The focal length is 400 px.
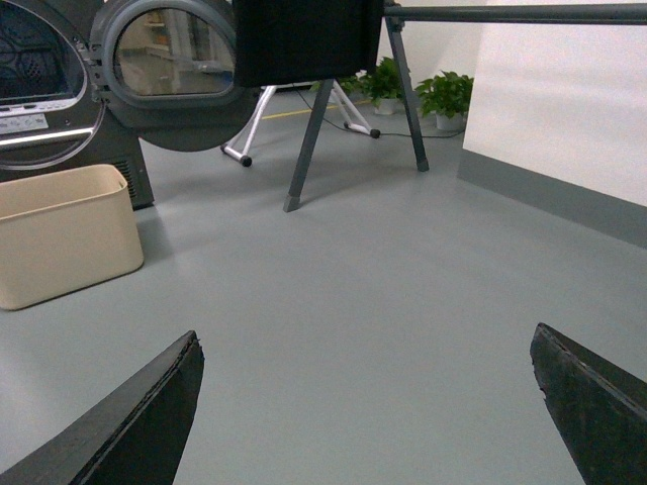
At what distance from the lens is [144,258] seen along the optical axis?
3.671 feet

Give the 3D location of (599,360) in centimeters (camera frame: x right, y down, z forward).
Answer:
(5.8, 2.4, 8.4)

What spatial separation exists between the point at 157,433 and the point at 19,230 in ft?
3.381

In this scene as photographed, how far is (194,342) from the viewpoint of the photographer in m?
0.098

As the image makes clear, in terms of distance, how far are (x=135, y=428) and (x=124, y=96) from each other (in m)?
1.256

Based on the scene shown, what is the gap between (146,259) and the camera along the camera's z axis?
1113 mm

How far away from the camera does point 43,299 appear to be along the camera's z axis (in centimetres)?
95.0

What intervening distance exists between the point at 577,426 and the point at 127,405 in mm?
90

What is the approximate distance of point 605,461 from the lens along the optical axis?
7.7 cm

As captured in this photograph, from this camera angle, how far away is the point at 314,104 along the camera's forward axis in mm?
1276

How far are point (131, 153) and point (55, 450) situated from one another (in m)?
1.344

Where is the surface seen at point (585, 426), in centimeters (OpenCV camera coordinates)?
(5.4, 3.7, 8.2)

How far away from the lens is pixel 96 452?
6.3 cm

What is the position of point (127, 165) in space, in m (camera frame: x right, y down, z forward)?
(-0.612, -0.257, 1.249)

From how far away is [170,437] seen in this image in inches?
3.28

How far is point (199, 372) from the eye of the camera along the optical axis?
100 mm
